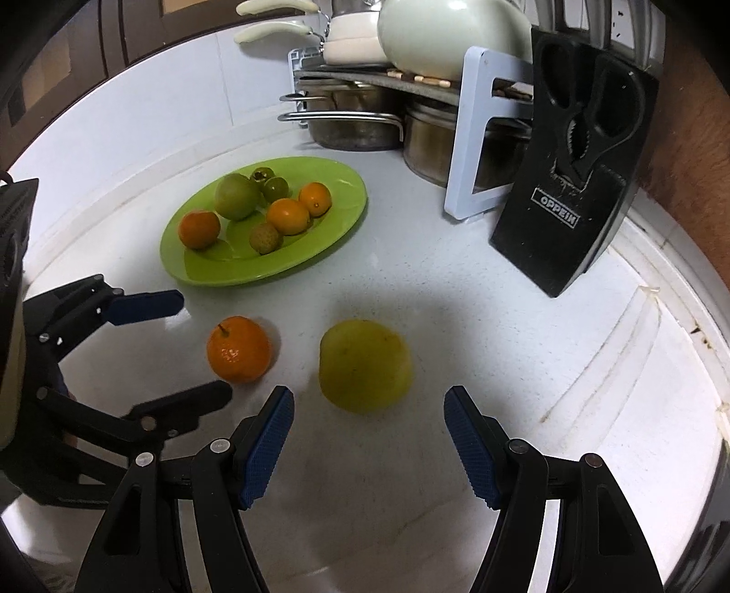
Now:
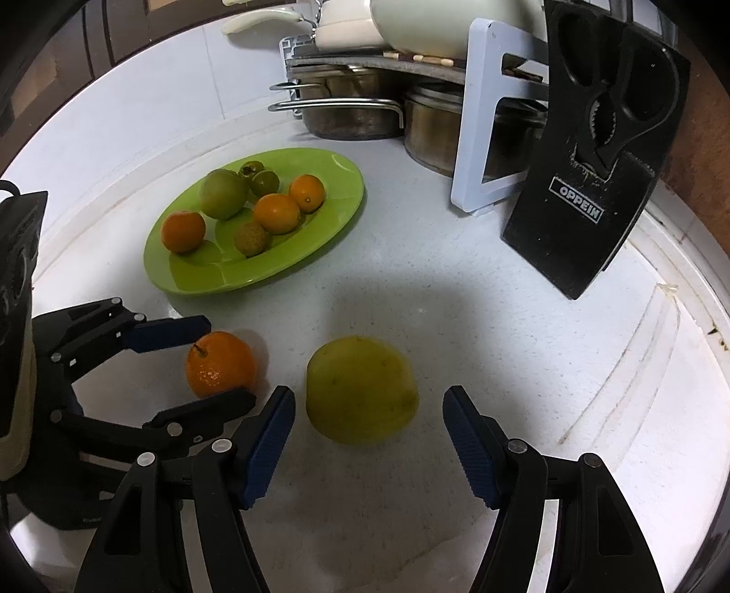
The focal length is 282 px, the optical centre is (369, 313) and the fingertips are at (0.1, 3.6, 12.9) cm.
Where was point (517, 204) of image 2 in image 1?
[503, 213]
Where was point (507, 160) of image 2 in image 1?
[497, 173]
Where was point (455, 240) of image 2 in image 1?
[447, 244]
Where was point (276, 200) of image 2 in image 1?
[287, 204]
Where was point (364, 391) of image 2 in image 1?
[371, 359]
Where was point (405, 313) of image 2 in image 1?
[402, 306]
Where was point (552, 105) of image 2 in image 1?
[535, 124]
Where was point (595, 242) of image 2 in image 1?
[572, 246]
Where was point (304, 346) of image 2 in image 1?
[313, 331]
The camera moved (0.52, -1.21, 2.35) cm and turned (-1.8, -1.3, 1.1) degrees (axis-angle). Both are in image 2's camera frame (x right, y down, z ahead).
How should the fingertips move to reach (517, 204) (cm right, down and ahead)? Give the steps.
Match in image 1: (503, 213)
Lens distortion: too large to triangulate
Depth ≈ 17.8 cm
Right of the camera ≈ 11.1 cm
Down from the camera ≈ -8.1 cm
From the fingertips = (right, down, depth) - fingertips = (11.1, -8.1, 17.8) - (0.1, 3.6, 12.9) = (11.0, -11.7, 4.9) cm
Between the fingers? no
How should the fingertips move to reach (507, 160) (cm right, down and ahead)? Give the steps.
Match in image 1: (497, 173)
Lens distortion: too large to triangulate
Depth ≈ 23.0 cm
Right of the camera ≈ 14.0 cm
Down from the camera ≈ -15.4 cm
From the fingertips = (right, down, depth) - fingertips = (14.0, -15.4, 23.0) - (0.1, 3.6, 12.9) = (13.9, -19.0, 10.1) cm
Between the fingers? no
